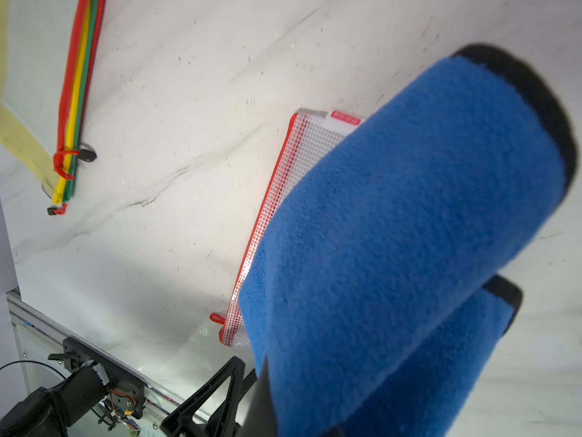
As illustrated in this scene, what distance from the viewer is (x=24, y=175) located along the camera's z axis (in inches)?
16.10

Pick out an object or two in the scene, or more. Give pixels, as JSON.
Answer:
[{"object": "blue cloth", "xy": [416, 245]}]

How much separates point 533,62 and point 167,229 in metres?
0.361

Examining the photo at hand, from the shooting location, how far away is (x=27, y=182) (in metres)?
0.410

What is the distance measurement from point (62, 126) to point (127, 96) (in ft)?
0.377

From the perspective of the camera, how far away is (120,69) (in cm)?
28.4

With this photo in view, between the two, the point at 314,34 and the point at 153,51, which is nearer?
the point at 314,34

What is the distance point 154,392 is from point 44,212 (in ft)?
1.095

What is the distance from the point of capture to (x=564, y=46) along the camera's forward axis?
15.4cm

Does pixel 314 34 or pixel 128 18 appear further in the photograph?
pixel 128 18

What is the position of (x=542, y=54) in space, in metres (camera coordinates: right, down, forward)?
(0.159, -0.097, 0.158)

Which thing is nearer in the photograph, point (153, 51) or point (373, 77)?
point (373, 77)

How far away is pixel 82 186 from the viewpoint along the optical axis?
356 millimetres

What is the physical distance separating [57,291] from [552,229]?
0.681 m

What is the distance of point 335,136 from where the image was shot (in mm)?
212

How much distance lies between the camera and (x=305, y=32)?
205mm

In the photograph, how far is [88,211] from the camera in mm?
362

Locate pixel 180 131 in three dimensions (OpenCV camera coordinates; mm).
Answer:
(-123, -90, 271)
